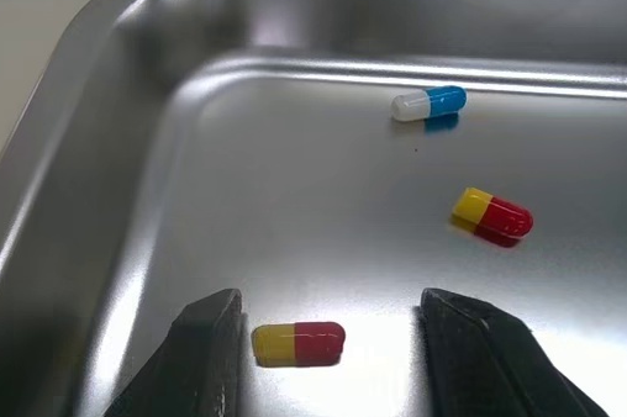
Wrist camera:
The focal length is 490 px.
Q1. In a horizontally mirrored copy of this shot, the red-yellow capsule seen at (305, 343) sits on which side of the blue-white capsule seen at (433, 103), left or right? Format: JSON
A1. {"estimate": "right"}

Q2. To crop this photo so the blue-white capsule seen at (433, 103) is cut out but the red-yellow capsule seen at (305, 343) stays in, which side should be trimmed: right or left? Format: JSON
A2. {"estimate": "right"}

Q3. Trimming the image upward from its lower edge, which of the blue-white capsule seen at (433, 103) or the red-yellow capsule seen at (305, 343) is the first to be trimmed off? Format: JSON
A3. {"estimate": "the red-yellow capsule"}

